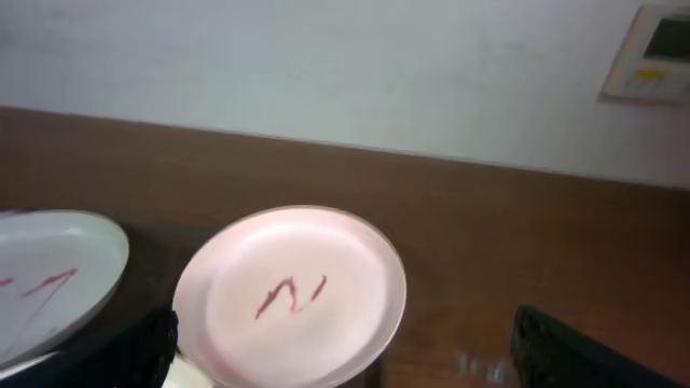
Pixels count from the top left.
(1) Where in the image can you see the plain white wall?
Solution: x=322, y=54
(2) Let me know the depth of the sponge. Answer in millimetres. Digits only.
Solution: Sponge not found
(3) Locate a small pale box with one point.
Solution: x=652, y=49
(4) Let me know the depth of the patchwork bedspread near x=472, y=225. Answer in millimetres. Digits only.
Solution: Not in this picture
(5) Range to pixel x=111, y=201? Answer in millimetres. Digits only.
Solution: 429
